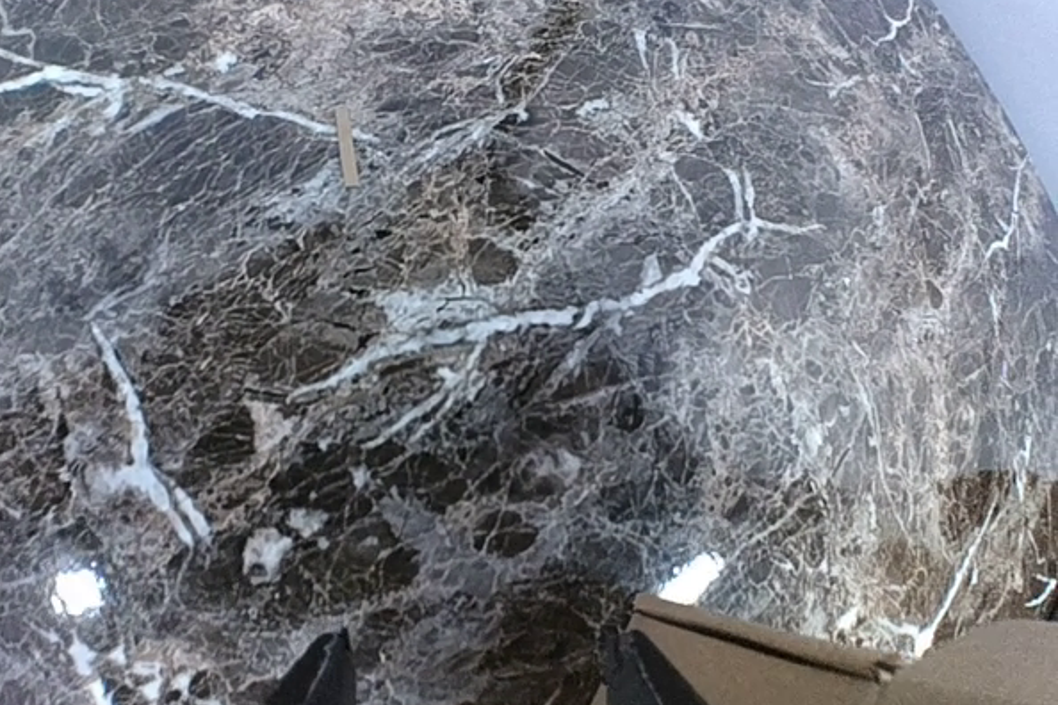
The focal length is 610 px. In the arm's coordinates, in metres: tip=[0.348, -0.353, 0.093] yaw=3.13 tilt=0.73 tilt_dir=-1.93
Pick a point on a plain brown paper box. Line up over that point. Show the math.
Plain brown paper box: at (802, 700)
Going straight down, the gripper lands at: (408, 595)
Offset right in the image ≈ 0.067 m
Offset up in the image ≈ -0.020 m
Image right, in the arm's axes = (cos(yaw), sin(yaw)) = (cos(3.13), sin(3.13)) = (-1.000, 0.012)
Image up, in the arm's axes = (-sin(yaw), cos(yaw)) = (-0.012, -1.000)
Move = offset right × image right + offset up × image up = 0.067 × (-1.000, 0.012) + (-0.020) × (-0.012, -1.000) = (-0.067, 0.021) m
Goal = tip + move = (0.348, -0.353) + (-0.067, 0.021) = (0.281, -0.332) m
Distance to move = √((-0.067)² + 0.021²) = 0.070 m
Lined up already (within 0.02 m)? 0.070 ≥ 0.02, so no
